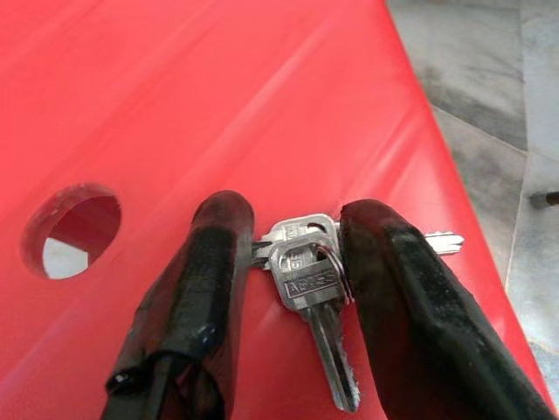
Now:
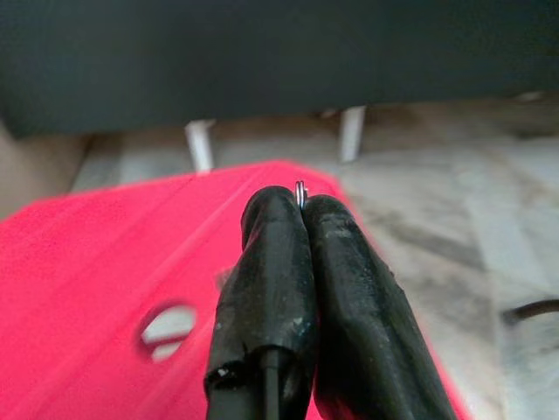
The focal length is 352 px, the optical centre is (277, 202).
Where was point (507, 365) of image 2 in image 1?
[520, 249]
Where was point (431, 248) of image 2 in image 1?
[468, 116]
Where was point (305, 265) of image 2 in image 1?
on the gripper
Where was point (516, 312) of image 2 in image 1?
[546, 197]
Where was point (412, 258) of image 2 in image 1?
[443, 127]
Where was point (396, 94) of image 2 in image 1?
out of view
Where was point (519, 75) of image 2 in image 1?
out of view
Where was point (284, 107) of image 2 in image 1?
out of view
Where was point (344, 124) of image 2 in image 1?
out of view
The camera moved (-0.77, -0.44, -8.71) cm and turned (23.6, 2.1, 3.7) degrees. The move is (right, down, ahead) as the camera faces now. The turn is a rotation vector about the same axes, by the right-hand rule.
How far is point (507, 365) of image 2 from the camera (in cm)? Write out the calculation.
Same point in image 1: (520, 249)
Lens distortion: small
Corrected for the turn = (520, 249) rotated by (-23.6, -2.1, -3.7) degrees = (542, 393)
Parallax in x = 542 - 507 = 35 px
Pixels from centre = 542 - 277 = 265 px
Depth = (focal length * move right - pixels from centre * move ahead) / parallax = (352 * (-0.77) - 265 * (-8.71)) / 35 = (-271.04 - (-2308.15)) / 35 = 2037.11 / 35 = 58.2 cm
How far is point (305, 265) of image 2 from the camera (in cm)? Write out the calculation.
Same point in image 1: it moves with the camera, so can't triangulate
Depth ~ 6.0 cm
